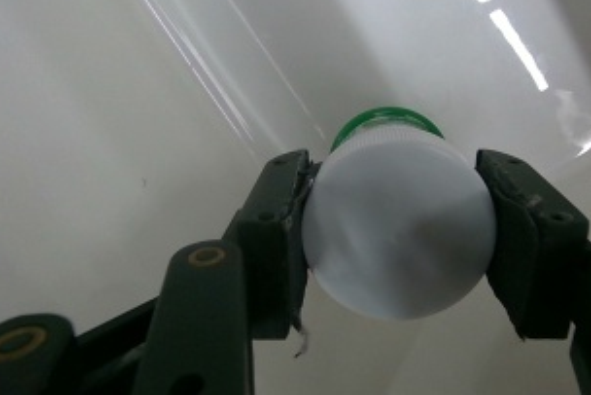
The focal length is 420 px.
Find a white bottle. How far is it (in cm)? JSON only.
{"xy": [395, 228], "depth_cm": 8.4}
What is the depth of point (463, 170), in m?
0.083
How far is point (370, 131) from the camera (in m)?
0.089
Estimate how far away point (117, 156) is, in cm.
12.2
